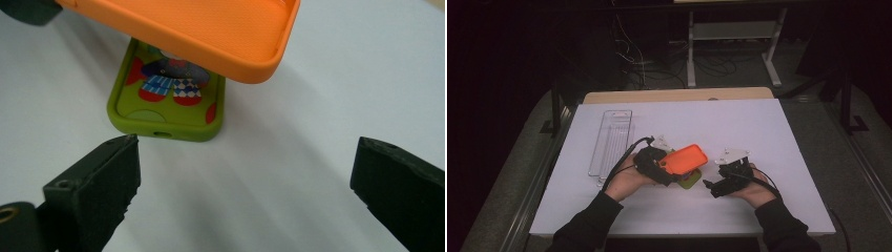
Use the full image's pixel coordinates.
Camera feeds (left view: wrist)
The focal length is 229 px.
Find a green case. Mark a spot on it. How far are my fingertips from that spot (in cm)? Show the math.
Where the fingertips would meet: pixel (240, 139), depth ≈ 11.2 cm
Green case: pixel (166, 113), depth ≈ 14.8 cm
Ahead = object depth - fingertip depth = 14.8 - 11.2 = 3.6 cm
Right of the fingertips ≈ -4.5 cm
Down from the fingertips ≈ -1.5 cm
Total distance = sqrt(ahead^2 + right^2 + down^2) = sqrt(3.6^2 + (-4.5)^2 + (-1.5)^2) = 6.0 cm
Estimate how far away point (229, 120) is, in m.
0.164
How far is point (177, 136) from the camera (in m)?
0.148
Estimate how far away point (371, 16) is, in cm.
25.0
